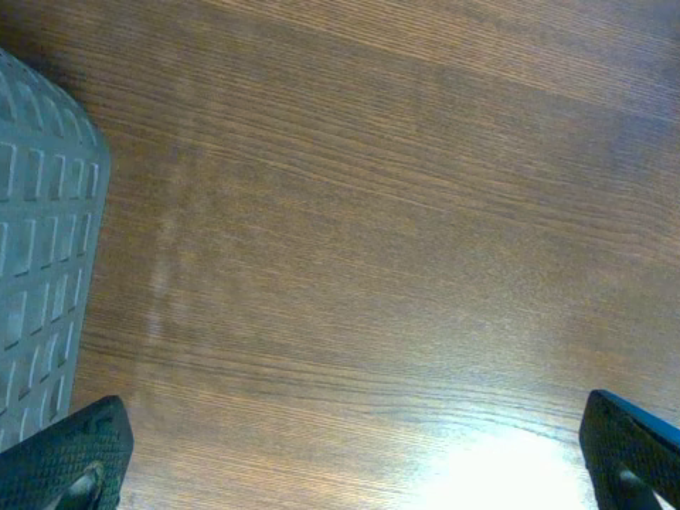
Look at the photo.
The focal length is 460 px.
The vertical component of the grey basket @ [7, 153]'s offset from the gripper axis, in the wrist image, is 2.4 centimetres up.
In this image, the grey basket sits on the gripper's left.
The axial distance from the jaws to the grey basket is 13.1 centimetres.
